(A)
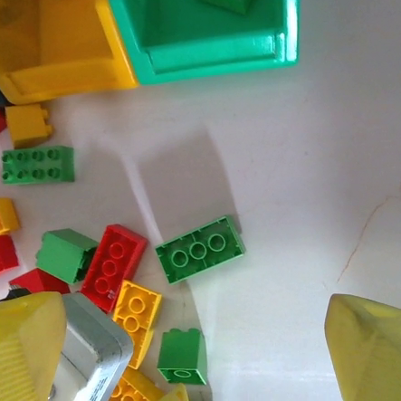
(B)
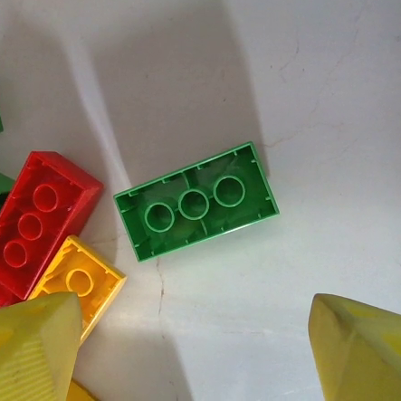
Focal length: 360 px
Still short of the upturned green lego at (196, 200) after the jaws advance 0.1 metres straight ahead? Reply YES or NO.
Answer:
NO
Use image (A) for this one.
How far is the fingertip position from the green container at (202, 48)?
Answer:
about 0.204 metres
